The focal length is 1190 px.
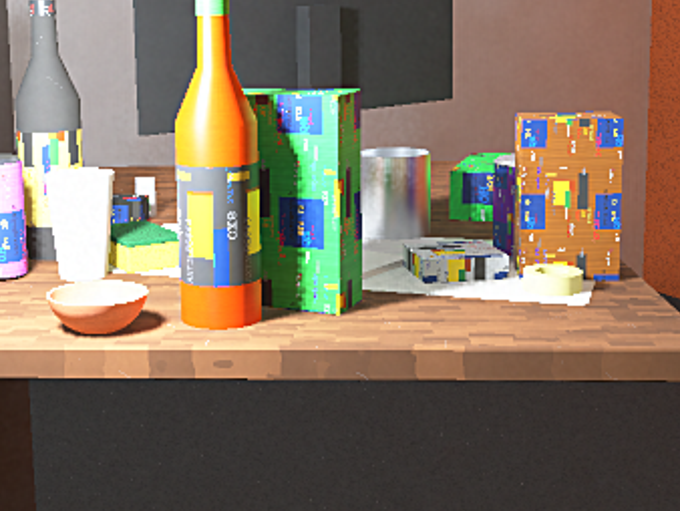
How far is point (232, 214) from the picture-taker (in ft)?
3.506

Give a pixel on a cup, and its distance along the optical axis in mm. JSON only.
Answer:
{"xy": [81, 220], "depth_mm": 1246}

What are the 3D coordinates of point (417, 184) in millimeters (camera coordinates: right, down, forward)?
(92, -87, 1457)

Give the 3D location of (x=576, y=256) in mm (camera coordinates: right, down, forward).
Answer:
(238, 0, 1260)

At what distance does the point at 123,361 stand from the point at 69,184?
0.902 ft

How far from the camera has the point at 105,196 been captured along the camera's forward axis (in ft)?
4.122

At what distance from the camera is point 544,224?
1253mm

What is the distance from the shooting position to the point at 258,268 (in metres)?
1.105

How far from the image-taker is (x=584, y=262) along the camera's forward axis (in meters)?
1.261

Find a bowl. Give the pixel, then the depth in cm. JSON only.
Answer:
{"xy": [97, 294], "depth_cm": 112.6}

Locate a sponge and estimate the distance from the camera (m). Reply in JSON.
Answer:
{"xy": [143, 246], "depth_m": 1.301}

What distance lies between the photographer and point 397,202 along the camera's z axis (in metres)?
1.453

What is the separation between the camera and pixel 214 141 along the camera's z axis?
1.051 metres

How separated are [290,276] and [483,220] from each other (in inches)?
19.14

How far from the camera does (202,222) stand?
3.505ft
